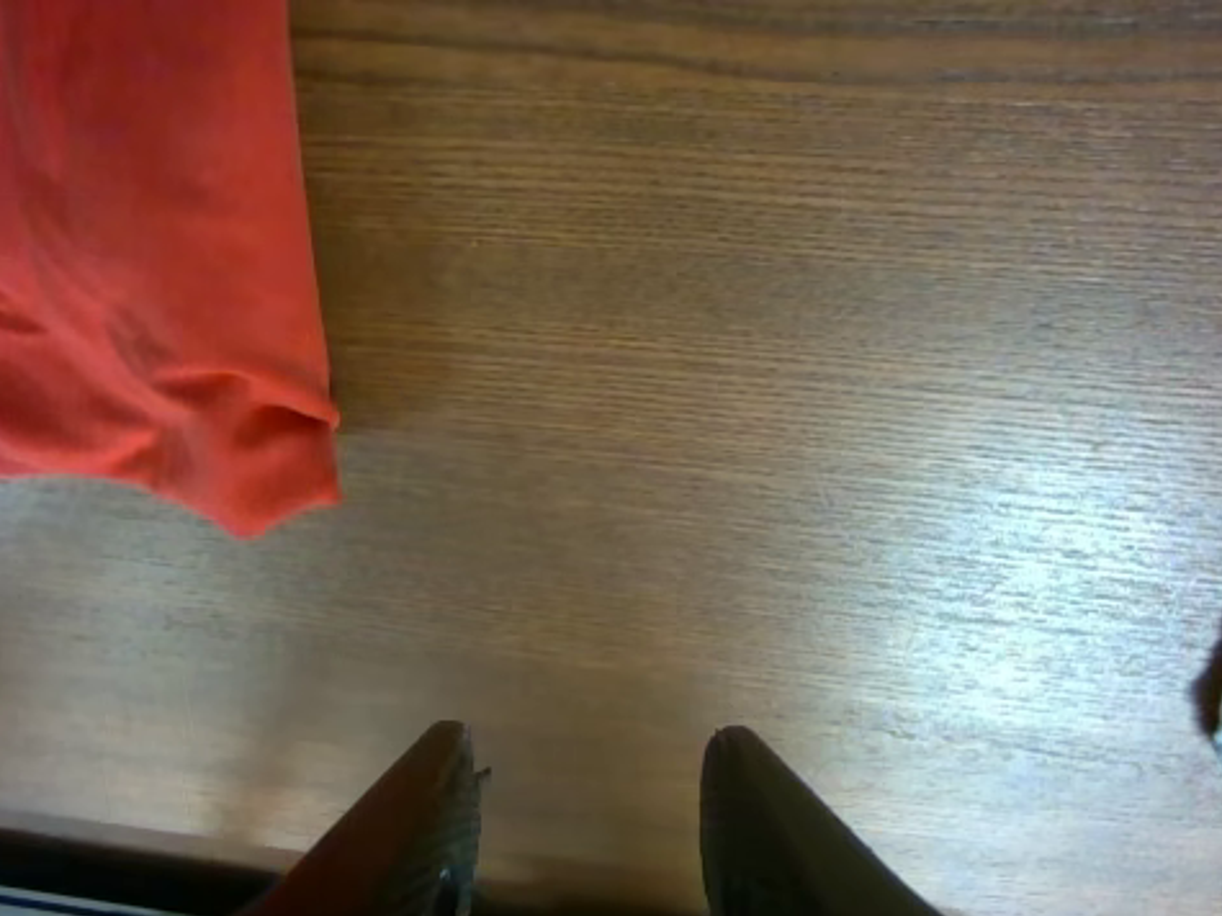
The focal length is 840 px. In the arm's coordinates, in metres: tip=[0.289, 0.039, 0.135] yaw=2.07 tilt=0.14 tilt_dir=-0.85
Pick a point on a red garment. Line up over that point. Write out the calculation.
Red garment: at (47, 307)
Going straight down, the gripper lands at: (662, 351)
Gap right in the picture ≈ -0.167 m
Gap up in the picture ≈ 0.010 m
Picture right, in the arm's axes = (cos(yaw), sin(yaw)) = (cos(2.07), sin(2.07)) = (-0.479, 0.878)
Picture up, in the arm's axes = (-sin(yaw), cos(yaw)) = (-0.878, -0.479)
Move = gap right · picture right + gap up · picture up = -0.167 · (-0.479, 0.878) + 0.010 · (-0.878, -0.479) = (0.071, -0.151) m
Goal = tip + move = (0.289, 0.039) + (0.071, -0.151) = (0.360, -0.112) m
Distance to move = √(0.071² + (-0.151)²) = 0.167 m
Lined up to begin with (within 0.02 m)? 0.167 ≥ 0.02, so no
